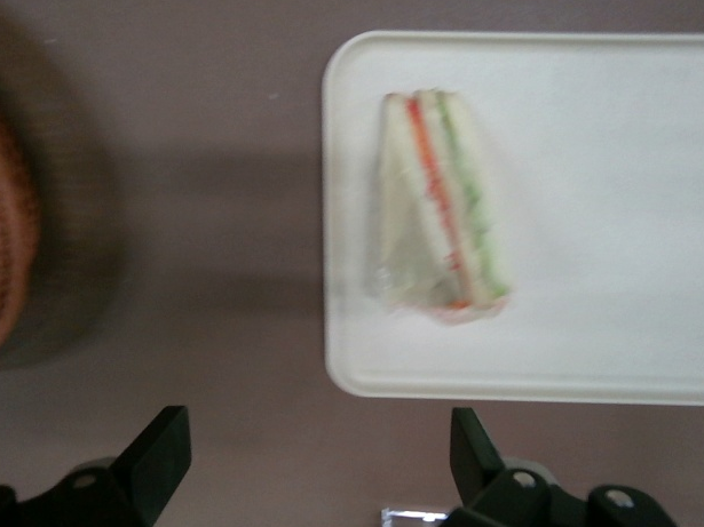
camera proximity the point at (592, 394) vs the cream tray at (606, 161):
The cream tray at (606, 161).
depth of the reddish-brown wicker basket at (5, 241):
11.1 inches.
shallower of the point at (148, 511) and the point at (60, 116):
The point at (148, 511).
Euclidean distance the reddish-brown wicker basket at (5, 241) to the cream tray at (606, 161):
15.7 inches.
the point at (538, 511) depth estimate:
3.6 inches.
